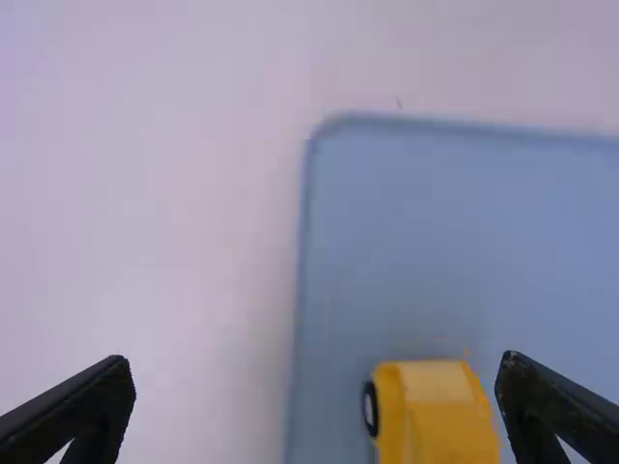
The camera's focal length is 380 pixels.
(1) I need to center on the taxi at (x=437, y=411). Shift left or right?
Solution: Right.
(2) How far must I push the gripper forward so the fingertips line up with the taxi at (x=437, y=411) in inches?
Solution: 1.8 inches.
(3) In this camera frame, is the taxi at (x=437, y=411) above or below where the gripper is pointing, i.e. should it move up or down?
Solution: Down.
